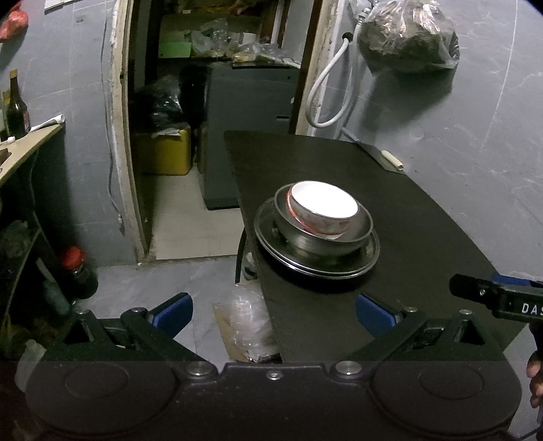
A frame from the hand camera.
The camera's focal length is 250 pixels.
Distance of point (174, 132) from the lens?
Roughly 154.6 cm.
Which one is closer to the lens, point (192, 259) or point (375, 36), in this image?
Point (375, 36) is closer to the camera.
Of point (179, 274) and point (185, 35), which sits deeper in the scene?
The farther one is point (185, 35).
